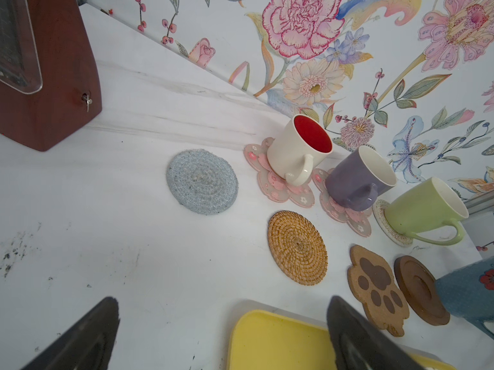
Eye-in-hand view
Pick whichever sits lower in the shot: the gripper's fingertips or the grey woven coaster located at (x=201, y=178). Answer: The gripper's fingertips
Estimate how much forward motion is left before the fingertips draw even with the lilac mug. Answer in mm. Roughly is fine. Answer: 278 mm
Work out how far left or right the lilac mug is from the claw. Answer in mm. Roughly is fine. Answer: Right by 245 mm
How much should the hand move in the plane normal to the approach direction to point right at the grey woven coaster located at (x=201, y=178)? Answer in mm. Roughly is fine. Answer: Left by 28 mm, then down by 41 mm
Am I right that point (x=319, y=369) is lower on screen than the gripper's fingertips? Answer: Yes
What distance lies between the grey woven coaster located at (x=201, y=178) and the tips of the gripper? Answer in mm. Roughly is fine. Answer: 228 mm
